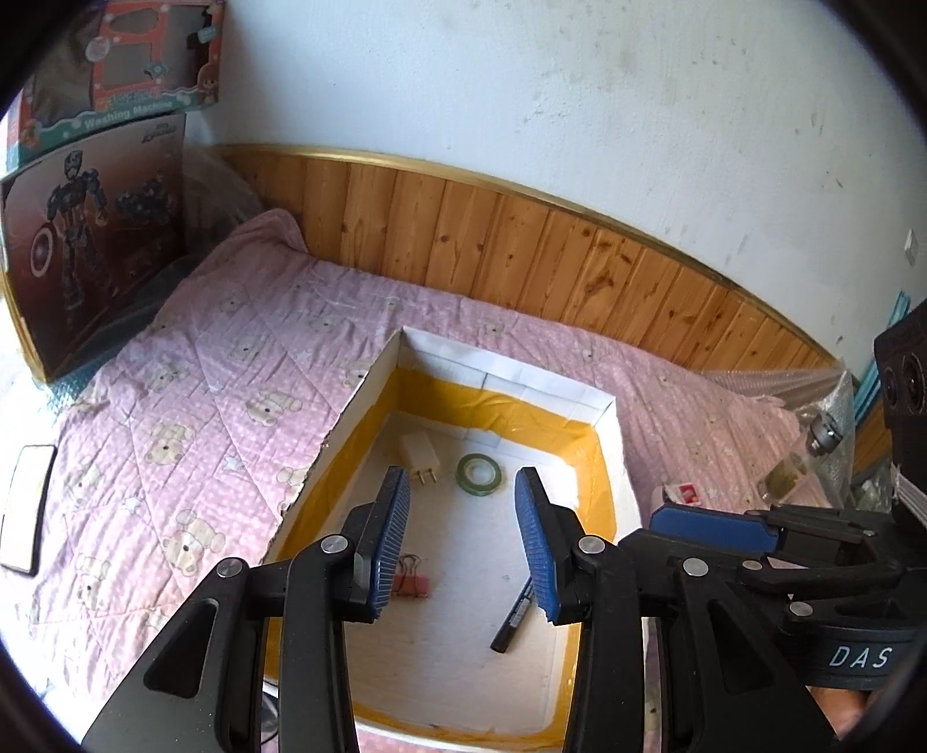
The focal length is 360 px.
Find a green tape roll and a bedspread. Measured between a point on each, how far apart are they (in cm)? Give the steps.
Green tape roll: at (478, 474), depth ~ 36.5 cm
Bedspread: at (188, 448), depth ~ 29.5 cm
Gap across the image ~ 30.7 cm
Depth gap = 36.5 - 29.5 = 7.0 cm
Straight-line distance = sqrt(gap across the image**2 + depth gap**2) = sqrt(30.7**2 + 7.0**2) = 31.5 cm
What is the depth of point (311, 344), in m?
0.463
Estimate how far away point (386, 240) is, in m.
0.620
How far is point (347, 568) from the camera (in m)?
0.074
